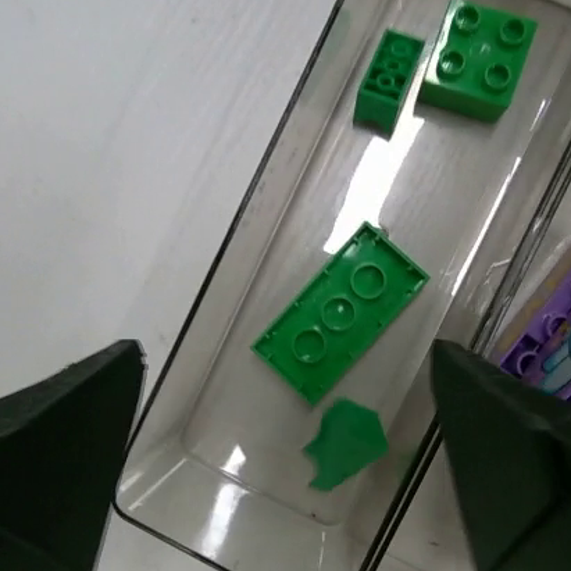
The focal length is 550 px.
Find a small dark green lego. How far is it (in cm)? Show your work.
Location: (477, 61)
Edge pixels: (433, 47), (520, 74)
Apparent span = √((520 − 433)² + (74 − 47)²) = 91 px
Real span ≈ 3.2 cm
Depth = focal length × real span / apparent span = 550 × 3.2 / 91 = 19.3 cm
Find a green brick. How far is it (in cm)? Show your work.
Location: (370, 281)
Edge pixels: (282, 376), (398, 250)
Apparent span = √((398 − 282)² + (376 − 250)²) = 171 px
Real span ≈ 6.5 cm
Depth = focal length × real span / apparent span = 550 × 6.5 / 171 = 20.9 cm
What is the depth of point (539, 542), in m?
0.083
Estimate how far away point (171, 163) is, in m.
0.222
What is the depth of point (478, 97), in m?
0.194
